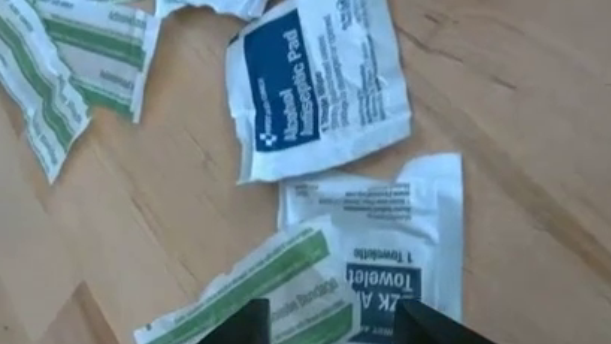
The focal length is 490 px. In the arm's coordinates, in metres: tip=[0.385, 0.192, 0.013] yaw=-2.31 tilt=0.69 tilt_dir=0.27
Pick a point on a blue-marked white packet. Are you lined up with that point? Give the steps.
Blue-marked white packet: pixel (318, 100)
Spot straight below the gripper: (369, 306)
Error right in the picture ≈ -0.013 m
Error up in the picture ≈ 0.053 m
Picture right, in the arm's axes = (cos(yaw), sin(yaw)) = (cos(-2.31), sin(-2.31)) = (-0.674, -0.739)
Picture up, in the arm's axes = (-sin(yaw), cos(yaw)) = (0.739, -0.674)
Move = error right · picture right + error up · picture up = -0.013 · (-0.674, -0.739) + 0.053 · (0.739, -0.674) = (0.048, -0.026) m
Goal = tip + move = (0.385, 0.192) + (0.048, -0.026) = (0.433, 0.166) m
Distance to move = √(0.048² + (-0.026)²) = 0.055 m
Lined up (within 0.02 m)? 0.055 ≥ 0.02, so no
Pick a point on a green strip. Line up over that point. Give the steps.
Green strip: pixel (299, 258)
Spot straight below the gripper: (369, 306)
Error right in the picture ≈ -0.020 m
Error up in the picture ≈ 0.012 m
Picture right, in the arm's axes = (cos(yaw), sin(yaw)) = (cos(-2.31), sin(-2.31)) = (-0.674, -0.739)
Picture up, in the arm's axes = (-sin(yaw), cos(yaw)) = (0.739, -0.674)
Move = error right · picture right + error up · picture up = -0.020 · (-0.674, -0.739) + 0.012 · (0.739, -0.674) = (0.022, 0.007) m
Goal = tip + move = (0.385, 0.192) + (0.022, 0.007) = (0.407, 0.199) m
Distance to move = √(0.022² + 0.007²) = 0.023 m
Lined up already (within 0.02 m)? 0.023 ≥ 0.02, so no
